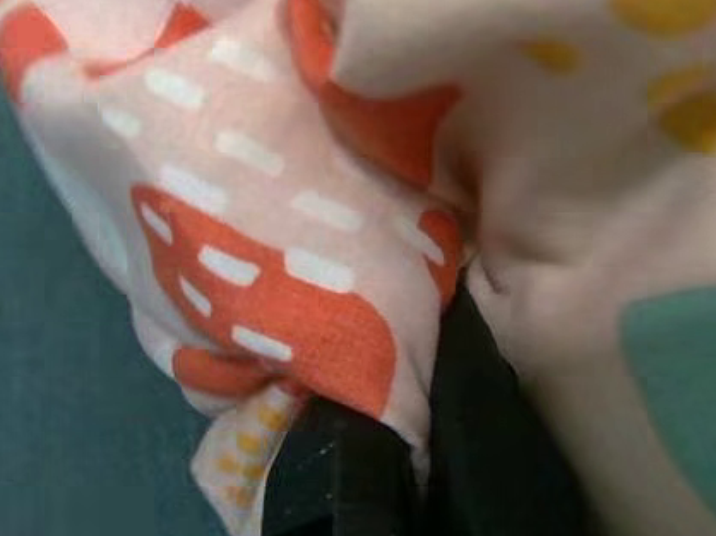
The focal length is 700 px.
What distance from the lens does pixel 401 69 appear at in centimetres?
6.6

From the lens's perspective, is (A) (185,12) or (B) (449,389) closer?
(B) (449,389)

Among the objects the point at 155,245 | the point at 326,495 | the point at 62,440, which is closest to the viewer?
the point at 326,495

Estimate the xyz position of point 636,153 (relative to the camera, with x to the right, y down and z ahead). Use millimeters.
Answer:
(26, -11, 67)

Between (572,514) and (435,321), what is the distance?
24 millimetres

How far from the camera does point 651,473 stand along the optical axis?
6.8 centimetres

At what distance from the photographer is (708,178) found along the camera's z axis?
0.212 ft

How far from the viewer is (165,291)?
0.286ft

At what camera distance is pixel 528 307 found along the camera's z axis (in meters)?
0.08

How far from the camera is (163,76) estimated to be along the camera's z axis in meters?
0.08

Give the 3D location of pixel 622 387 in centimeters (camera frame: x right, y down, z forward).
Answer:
(2.6, 1.2, 7.0)

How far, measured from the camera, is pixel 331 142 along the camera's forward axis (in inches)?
3.06

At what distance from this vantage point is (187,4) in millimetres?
96

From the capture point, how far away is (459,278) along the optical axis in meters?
0.09

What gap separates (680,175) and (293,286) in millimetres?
39

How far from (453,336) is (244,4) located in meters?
0.05

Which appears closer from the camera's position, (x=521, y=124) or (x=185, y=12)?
(x=521, y=124)

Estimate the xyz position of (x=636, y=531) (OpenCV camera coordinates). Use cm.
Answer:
(2.7, 2.5, 6.9)

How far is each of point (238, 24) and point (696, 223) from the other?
2.07 inches

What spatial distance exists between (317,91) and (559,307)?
3.5cm

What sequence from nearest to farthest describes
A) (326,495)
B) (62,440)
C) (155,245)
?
(326,495) → (155,245) → (62,440)

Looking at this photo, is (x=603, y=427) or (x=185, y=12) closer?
(x=603, y=427)

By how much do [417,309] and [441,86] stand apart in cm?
2.5
